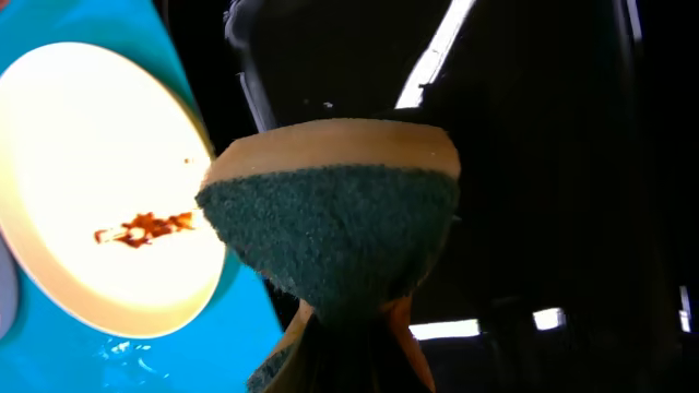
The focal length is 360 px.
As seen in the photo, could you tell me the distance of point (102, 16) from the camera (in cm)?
20.7

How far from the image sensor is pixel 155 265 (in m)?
0.241

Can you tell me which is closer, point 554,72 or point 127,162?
point 554,72

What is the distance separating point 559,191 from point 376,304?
12.9cm

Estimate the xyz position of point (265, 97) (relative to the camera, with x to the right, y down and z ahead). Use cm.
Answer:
(-4.3, -5.2, 19.0)

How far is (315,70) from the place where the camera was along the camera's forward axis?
0.179 metres

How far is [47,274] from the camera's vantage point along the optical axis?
9.98 inches

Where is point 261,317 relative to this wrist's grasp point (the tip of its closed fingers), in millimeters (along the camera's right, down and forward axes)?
(-55, 45, 137)

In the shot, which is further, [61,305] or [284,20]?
[61,305]

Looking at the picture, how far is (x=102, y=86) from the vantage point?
211mm

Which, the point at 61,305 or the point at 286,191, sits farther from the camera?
the point at 61,305

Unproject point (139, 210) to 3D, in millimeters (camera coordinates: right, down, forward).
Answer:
(-137, 10, 233)

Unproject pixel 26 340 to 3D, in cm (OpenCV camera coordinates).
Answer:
(-28.3, 12.8, 31.1)

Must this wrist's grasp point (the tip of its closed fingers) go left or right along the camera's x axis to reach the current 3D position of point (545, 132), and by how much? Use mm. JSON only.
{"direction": "right", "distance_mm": 90}

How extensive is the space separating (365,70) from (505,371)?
0.583 feet

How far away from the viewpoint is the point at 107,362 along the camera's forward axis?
11.34 inches

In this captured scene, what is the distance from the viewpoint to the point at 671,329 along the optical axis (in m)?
0.165

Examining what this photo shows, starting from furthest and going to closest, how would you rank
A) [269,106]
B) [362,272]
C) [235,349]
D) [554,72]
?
1. [235,349]
2. [269,106]
3. [554,72]
4. [362,272]

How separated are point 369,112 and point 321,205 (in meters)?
0.114

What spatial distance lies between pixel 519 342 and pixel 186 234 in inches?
8.09

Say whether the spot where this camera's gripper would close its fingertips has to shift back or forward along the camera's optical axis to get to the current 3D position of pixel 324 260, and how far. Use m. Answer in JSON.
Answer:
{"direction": "back", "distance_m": 0.020}

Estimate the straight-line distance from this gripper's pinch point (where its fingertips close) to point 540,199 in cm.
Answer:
12.1

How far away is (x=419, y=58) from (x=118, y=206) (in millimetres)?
214

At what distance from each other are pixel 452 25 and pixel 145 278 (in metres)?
0.248

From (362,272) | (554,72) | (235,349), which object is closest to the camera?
(362,272)

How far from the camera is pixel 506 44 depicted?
15.4 cm

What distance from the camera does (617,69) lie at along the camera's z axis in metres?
0.145
